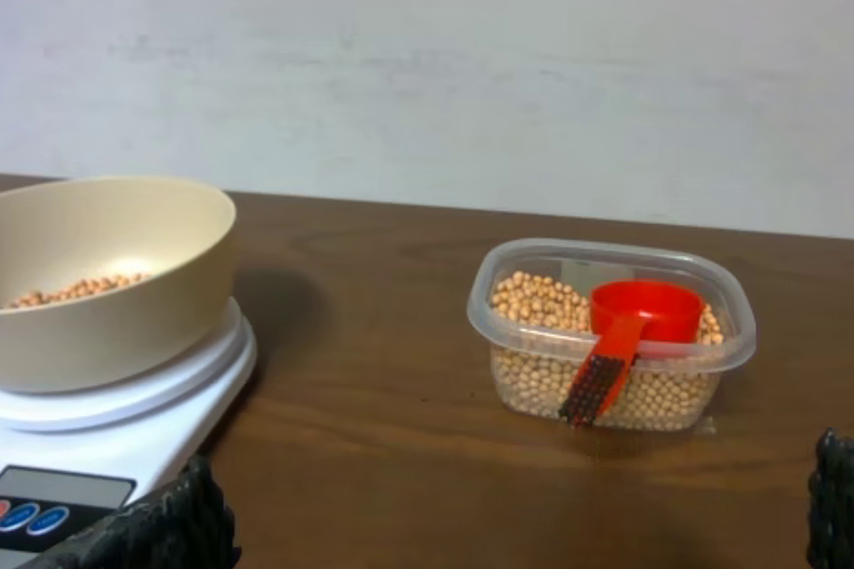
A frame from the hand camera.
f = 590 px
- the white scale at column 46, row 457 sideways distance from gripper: left by 22.4 centimetres
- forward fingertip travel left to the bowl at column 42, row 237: 27.3 centimetres
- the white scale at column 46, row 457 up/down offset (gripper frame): down by 11.6 centimetres
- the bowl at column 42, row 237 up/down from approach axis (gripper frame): down by 4.4 centimetres
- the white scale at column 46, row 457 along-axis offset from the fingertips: 15.4 centimetres
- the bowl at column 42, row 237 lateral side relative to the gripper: left
